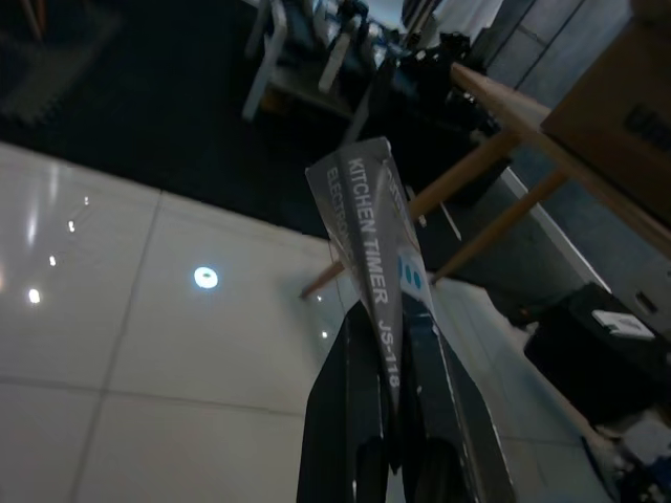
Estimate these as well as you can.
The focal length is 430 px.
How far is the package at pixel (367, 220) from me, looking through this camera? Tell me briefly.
It's roughly 0.090 meters from the lens.

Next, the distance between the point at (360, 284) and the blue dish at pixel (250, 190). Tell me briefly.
I can't tell, because I don't see any blue dish.

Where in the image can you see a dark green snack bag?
I can't answer that: there isn't a dark green snack bag in the photo.

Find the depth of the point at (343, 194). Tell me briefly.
About 0.094 meters.

